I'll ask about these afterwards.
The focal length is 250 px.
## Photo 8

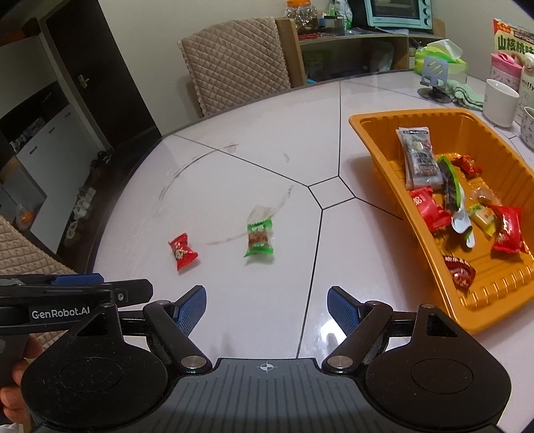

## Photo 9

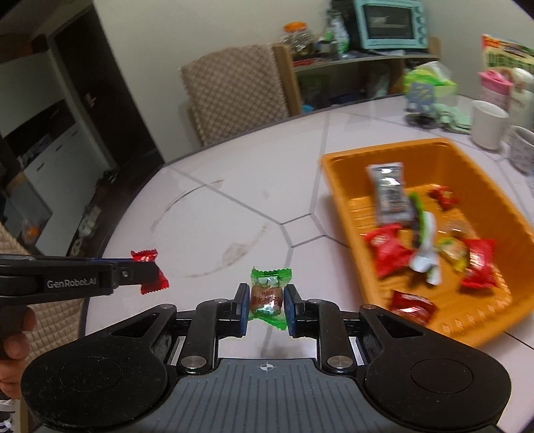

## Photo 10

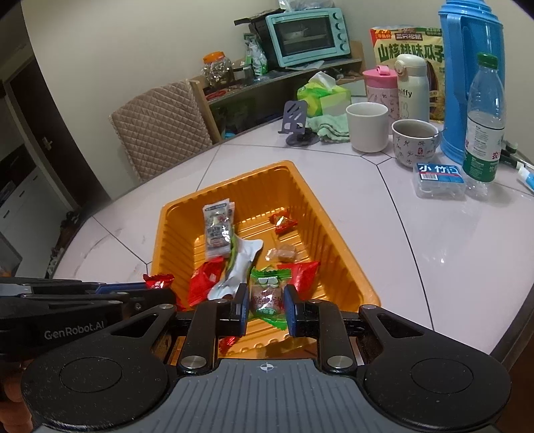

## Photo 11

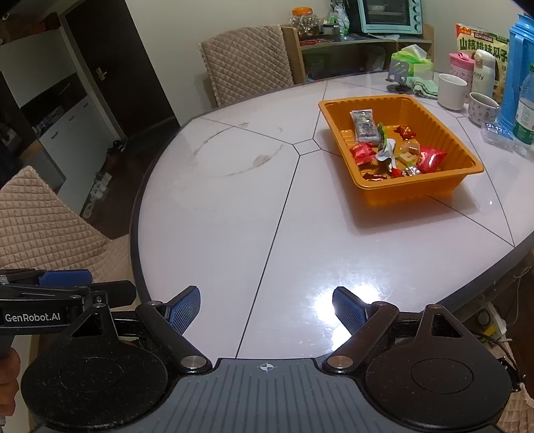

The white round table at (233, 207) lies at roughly 41.1 centimeters from the camera.
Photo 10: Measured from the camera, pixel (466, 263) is 23.6 centimeters away.
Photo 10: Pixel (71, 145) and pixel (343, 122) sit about 304.6 centimeters from each other.
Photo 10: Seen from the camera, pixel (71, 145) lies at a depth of 215.3 centimeters.
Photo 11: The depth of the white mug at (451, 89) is 42.5 centimeters.
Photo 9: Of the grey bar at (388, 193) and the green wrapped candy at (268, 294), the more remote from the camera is the grey bar.
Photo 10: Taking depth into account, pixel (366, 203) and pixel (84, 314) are 36.7 centimeters apart.
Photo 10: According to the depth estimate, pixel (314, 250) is 28.7 centimeters from the camera.
